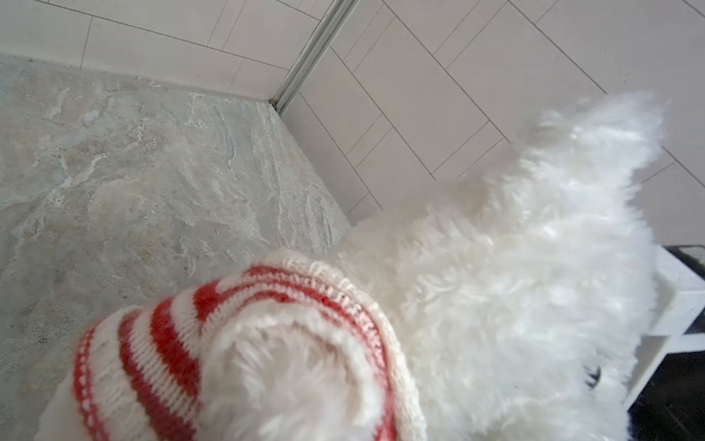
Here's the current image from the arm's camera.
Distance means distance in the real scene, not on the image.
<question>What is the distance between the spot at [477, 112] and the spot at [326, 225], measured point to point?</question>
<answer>approx. 33.1 cm</answer>
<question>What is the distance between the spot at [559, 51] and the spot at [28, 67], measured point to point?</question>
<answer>approx. 79.7 cm</answer>
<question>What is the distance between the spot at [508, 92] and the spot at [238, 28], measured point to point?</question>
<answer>approx. 50.0 cm</answer>
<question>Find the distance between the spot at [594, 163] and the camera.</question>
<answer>approx. 13.1 cm</answer>
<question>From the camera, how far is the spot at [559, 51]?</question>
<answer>approx. 67.3 cm</answer>
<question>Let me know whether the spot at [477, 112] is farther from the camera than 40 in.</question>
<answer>no</answer>
